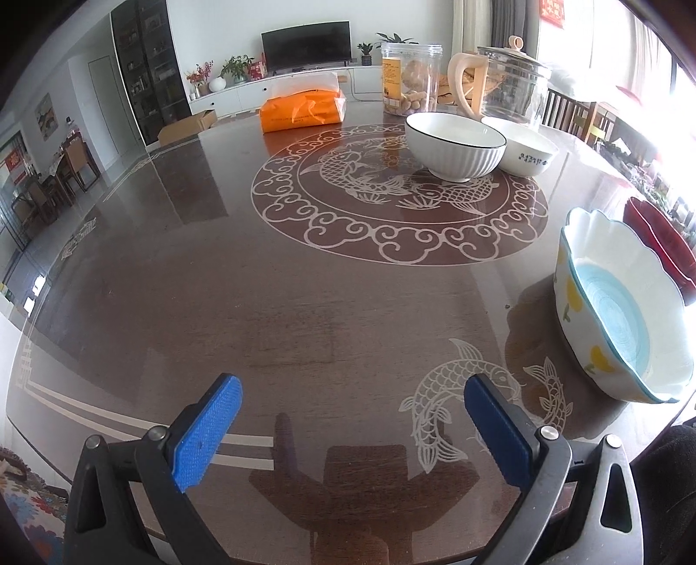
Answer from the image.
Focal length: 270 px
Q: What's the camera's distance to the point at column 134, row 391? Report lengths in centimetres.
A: 13.8 centimetres
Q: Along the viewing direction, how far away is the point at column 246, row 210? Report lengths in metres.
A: 0.244 metres
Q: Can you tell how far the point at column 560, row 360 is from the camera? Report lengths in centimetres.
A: 13.8 centimetres
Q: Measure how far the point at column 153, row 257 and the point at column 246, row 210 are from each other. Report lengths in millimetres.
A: 112 millimetres
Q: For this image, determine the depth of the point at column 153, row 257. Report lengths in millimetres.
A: 218 millimetres
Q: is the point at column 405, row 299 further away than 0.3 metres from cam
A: No
